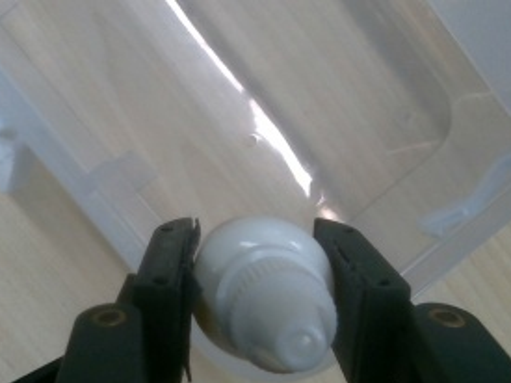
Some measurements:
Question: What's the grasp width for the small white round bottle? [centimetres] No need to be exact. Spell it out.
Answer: three centimetres

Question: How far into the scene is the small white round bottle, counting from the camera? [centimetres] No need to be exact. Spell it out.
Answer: eight centimetres

